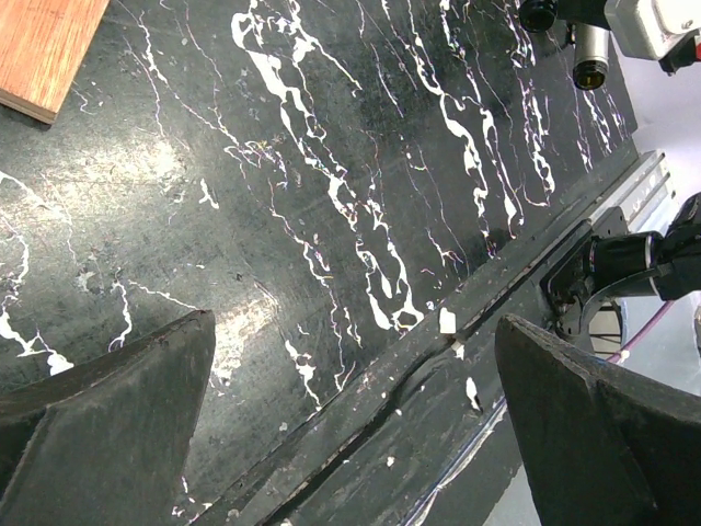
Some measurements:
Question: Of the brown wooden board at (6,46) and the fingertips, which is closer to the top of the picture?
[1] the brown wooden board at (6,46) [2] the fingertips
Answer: [1] the brown wooden board at (6,46)

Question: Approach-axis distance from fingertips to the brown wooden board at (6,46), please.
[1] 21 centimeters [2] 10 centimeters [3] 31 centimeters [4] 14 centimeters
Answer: [2] 10 centimeters

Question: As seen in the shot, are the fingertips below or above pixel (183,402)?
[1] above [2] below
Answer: [1] above

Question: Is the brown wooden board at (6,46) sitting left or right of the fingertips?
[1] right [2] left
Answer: [2] left

